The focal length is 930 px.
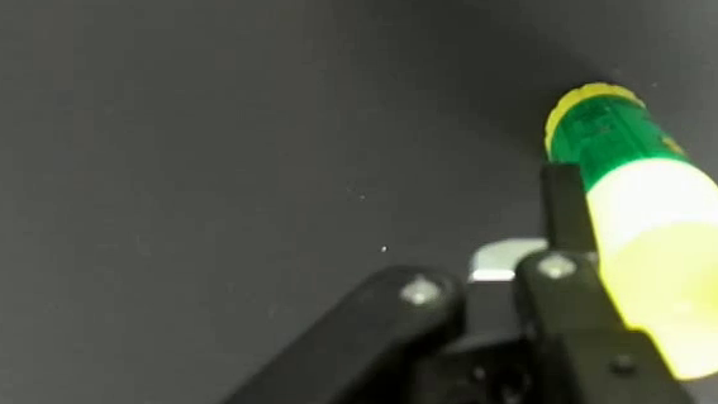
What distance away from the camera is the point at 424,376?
0.114 m

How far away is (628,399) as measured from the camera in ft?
0.299

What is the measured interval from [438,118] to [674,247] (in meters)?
0.126

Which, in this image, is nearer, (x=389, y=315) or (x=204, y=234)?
(x=389, y=315)

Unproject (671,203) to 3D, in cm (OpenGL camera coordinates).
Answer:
(5.2, 0.0, -14.8)

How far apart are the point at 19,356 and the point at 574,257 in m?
0.217

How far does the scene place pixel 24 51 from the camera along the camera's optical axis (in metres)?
0.272

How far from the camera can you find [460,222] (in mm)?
270

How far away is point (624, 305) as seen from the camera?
0.146 m

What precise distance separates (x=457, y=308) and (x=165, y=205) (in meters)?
0.174

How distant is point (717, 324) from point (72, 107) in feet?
0.636

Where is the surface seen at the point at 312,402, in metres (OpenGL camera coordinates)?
(-0.005, -0.021, -0.102)

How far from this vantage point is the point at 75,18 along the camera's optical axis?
26.7 centimetres

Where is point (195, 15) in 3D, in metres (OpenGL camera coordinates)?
(-0.044, 0.052, -0.262)

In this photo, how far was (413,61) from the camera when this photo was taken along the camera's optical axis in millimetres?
258

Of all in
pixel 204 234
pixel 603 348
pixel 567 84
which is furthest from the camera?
pixel 204 234

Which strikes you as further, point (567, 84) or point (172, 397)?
point (172, 397)

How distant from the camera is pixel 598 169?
7.08 inches

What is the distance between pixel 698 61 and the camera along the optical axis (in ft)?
0.811

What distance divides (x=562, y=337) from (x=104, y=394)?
223 millimetres

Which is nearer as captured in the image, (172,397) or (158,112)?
(158,112)

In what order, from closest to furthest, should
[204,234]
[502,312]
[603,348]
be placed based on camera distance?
[603,348]
[502,312]
[204,234]
